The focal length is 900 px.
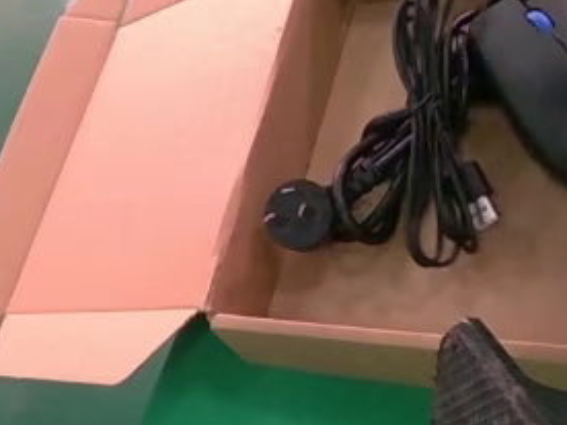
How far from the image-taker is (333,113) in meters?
0.525

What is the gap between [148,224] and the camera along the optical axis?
50.8cm

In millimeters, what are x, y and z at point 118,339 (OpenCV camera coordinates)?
(-90, 69, 476)

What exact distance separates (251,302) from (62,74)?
0.829 ft

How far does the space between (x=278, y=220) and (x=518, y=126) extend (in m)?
0.119

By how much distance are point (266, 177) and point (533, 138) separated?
0.420 ft

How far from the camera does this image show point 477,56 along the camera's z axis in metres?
0.472

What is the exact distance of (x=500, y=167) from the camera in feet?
1.548

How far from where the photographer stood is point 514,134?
45.7cm

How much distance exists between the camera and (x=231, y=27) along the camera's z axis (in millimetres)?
550

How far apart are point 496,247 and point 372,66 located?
13.6 centimetres

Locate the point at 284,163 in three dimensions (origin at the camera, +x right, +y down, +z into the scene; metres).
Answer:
(-0.002, -0.026, 0.497)

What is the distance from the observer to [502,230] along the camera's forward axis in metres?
0.454

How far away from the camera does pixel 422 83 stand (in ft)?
1.533

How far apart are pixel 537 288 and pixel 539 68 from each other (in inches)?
3.88

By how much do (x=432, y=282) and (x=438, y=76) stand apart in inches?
3.97

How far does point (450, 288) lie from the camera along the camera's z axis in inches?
17.61

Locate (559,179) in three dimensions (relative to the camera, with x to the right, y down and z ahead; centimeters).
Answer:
(12.6, -1.4, 45.9)
